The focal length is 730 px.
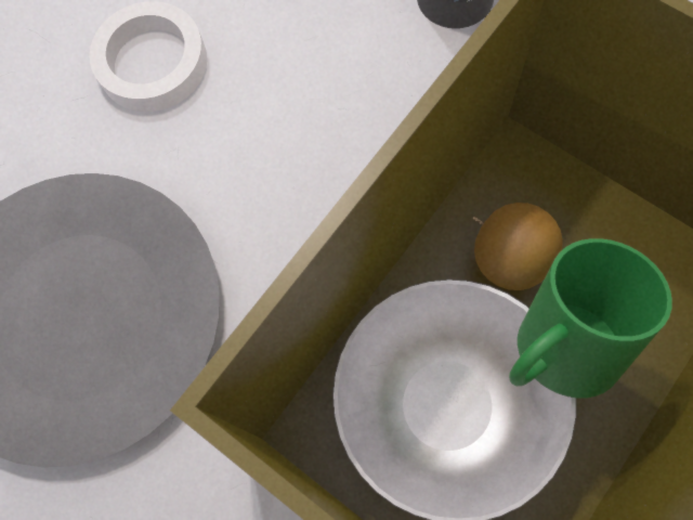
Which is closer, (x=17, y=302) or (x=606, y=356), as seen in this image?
(x=606, y=356)

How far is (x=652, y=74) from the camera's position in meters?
0.51

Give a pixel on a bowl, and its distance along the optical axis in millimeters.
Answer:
(447, 404), 590 millimeters

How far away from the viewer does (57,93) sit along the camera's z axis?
710 mm

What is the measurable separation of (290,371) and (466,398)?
15.2 centimetres

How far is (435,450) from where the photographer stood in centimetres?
58.0

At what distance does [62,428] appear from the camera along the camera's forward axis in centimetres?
59.7

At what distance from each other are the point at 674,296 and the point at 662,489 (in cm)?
21.0

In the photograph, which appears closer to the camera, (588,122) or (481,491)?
(481,491)

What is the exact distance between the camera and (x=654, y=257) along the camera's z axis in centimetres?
62.3

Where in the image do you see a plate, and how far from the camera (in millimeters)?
(97,316), 633 millimeters

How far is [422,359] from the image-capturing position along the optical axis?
0.60 metres

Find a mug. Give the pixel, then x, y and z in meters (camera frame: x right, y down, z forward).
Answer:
(600, 301), at (0.186, 0.031, 0.536)

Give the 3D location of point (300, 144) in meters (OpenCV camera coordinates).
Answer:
(-0.043, -0.107, 0.678)

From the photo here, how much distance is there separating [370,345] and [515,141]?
0.24 meters

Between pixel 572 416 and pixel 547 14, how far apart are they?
0.29 metres

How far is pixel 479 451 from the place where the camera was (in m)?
0.58

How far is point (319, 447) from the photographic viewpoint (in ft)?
1.93

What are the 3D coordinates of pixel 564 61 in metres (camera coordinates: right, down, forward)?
(0.166, -0.151, 0.556)
